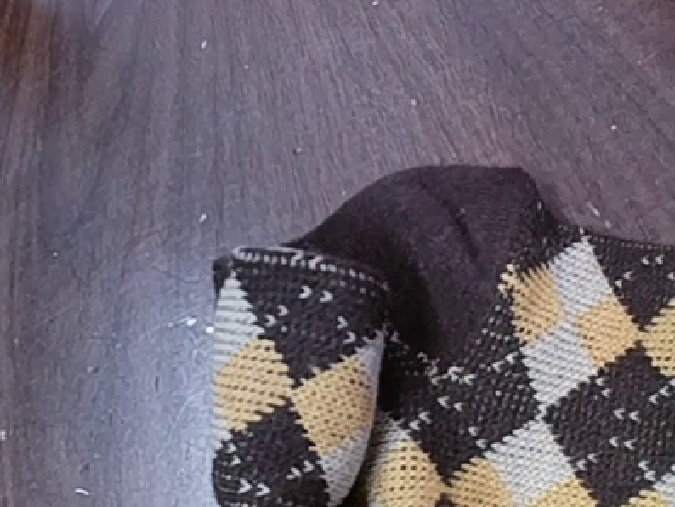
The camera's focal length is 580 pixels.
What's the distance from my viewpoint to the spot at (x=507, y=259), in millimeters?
104 millimeters
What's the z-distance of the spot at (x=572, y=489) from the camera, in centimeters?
8.4 centimeters
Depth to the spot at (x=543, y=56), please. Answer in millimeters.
137 millimeters
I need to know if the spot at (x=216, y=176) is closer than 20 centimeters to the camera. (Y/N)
Y
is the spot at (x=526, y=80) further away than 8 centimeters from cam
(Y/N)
Y
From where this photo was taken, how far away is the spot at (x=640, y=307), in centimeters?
9.4 centimeters
